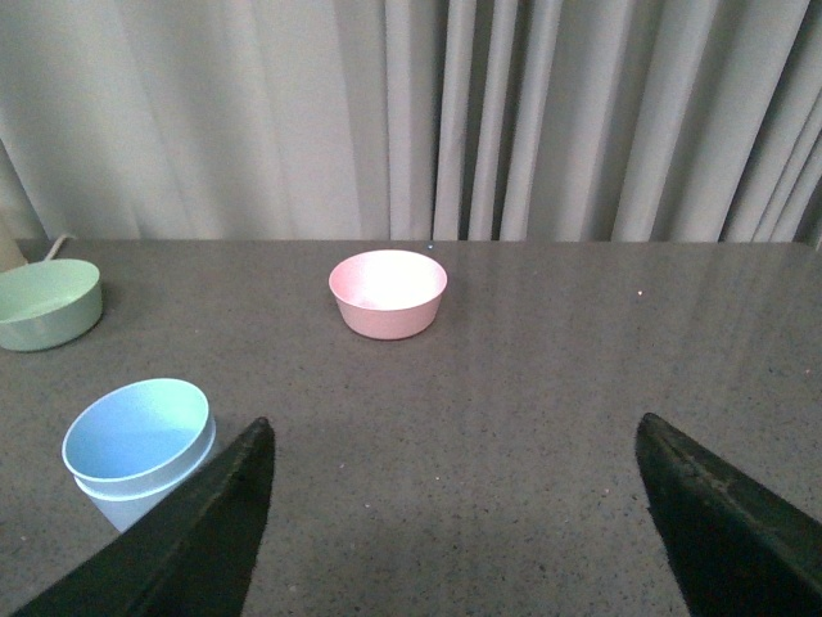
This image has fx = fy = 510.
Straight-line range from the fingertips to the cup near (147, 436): 29.4cm.
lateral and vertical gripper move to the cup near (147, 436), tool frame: 17.9cm to the left / 16.2cm down.
